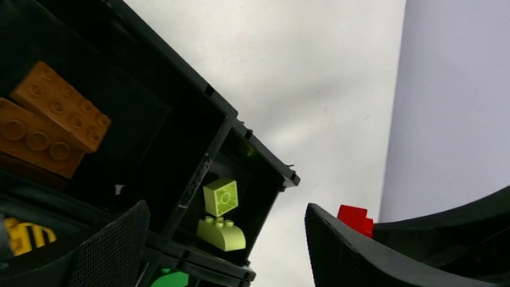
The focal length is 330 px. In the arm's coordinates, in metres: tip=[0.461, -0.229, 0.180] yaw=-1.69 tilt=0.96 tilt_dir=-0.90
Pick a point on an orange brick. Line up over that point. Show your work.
Orange brick: at (42, 92)
Where the gripper would land: (97, 154)
Gap right in the image ≈ -0.031 m
Gap up in the image ≈ 0.046 m
Image right, in the arm's axes = (cos(yaw), sin(yaw)) = (cos(-1.69), sin(-1.69)) = (-0.119, -0.993)
Image up, in the arm's axes = (-sin(yaw), cos(yaw)) = (0.993, -0.119)
Move = gap right · image right + gap up · image up = -0.031 · (-0.119, -0.993) + 0.046 · (0.993, -0.119) = (0.049, 0.025) m
Target = tip + move = (0.461, -0.229) + (0.049, 0.025) = (0.510, -0.204) m
Length of the move = √(0.049² + 0.025²) = 0.055 m
Already lined up (within 0.02 m)? 0.055 ≥ 0.02, so no
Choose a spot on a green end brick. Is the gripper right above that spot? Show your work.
Green end brick: at (221, 192)
Where the gripper would land: (97, 154)
Gap right in the image ≈ 0.132 m
Gap up in the image ≈ -0.064 m
Image right, in the arm's axes = (cos(yaw), sin(yaw)) = (cos(-1.69), sin(-1.69)) = (-0.119, -0.993)
Image up, in the arm's axes = (-sin(yaw), cos(yaw)) = (0.993, -0.119)
Move = gap right · image right + gap up · image up = 0.132 · (-0.119, -0.993) + (-0.064) · (0.993, -0.119) = (-0.079, -0.123) m
Target = tip + move = (0.461, -0.229) + (-0.079, -0.123) = (0.382, -0.352) m
Length of the move = √((-0.079)² + (-0.123)²) = 0.146 m
Lined up (within 0.02 m)? 0.146 ≥ 0.02, so no
